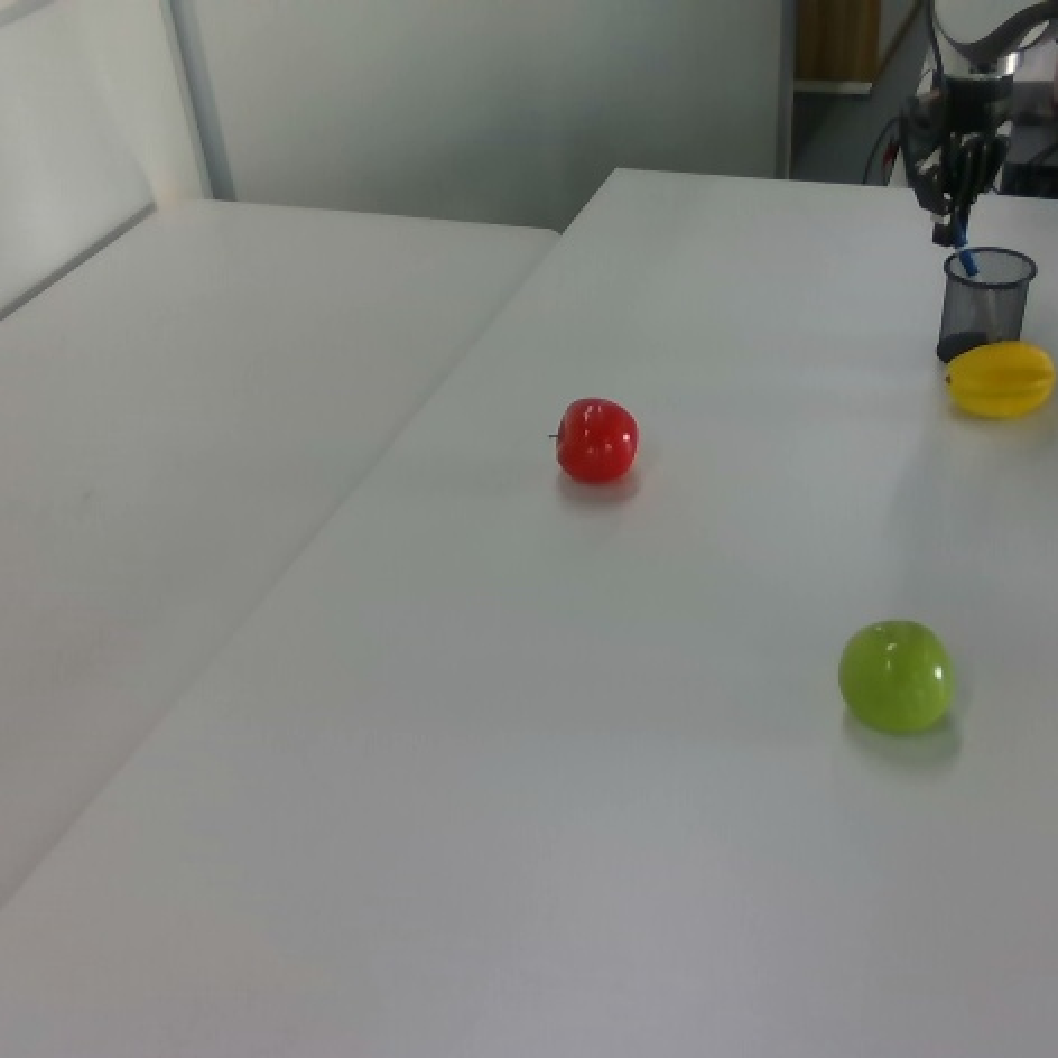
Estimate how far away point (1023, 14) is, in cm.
109.2
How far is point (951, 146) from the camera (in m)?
1.318
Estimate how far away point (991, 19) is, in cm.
110.9
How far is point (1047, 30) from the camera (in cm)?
113.5
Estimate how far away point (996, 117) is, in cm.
129.8
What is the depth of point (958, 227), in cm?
140.8
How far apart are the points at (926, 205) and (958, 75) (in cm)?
13.7
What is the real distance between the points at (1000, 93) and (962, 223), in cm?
15.1
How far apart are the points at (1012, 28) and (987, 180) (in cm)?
29.1
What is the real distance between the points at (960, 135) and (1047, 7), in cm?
24.5
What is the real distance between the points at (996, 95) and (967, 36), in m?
0.167
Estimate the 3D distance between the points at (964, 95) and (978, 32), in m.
0.164
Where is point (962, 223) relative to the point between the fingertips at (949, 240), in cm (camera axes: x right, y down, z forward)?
1.0, -1.6, -1.2
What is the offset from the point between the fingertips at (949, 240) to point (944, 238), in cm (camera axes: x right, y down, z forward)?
-1.0, 0.2, -2.0
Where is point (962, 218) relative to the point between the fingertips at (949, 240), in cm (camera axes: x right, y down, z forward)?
0.9, -2.0, -1.4
